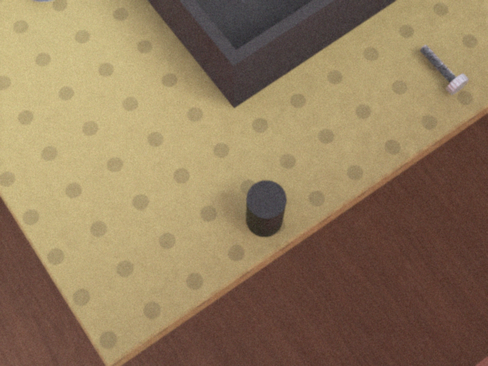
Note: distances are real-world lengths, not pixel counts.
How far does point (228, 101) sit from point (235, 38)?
0.059 metres

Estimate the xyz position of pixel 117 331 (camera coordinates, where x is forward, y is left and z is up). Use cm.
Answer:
(56.0, 9.6, -11.3)

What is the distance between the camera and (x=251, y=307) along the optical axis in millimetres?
1386

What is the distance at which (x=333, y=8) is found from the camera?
581mm

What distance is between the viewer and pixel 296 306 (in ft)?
4.548

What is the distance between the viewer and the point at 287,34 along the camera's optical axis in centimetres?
56.7

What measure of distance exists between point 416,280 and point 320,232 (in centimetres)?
20.3

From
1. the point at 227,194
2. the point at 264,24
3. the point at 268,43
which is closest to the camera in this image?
the point at 268,43

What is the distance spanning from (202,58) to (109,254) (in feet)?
0.585

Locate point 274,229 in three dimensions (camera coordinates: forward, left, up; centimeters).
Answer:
(57.1, -2.3, -3.6)

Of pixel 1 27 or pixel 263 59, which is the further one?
pixel 1 27

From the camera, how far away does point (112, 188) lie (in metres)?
0.597

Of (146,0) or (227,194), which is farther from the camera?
(146,0)

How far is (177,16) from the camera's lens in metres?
0.603

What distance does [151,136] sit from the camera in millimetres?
613

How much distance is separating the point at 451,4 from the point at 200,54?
23.1cm

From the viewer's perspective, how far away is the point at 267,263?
1.968 feet
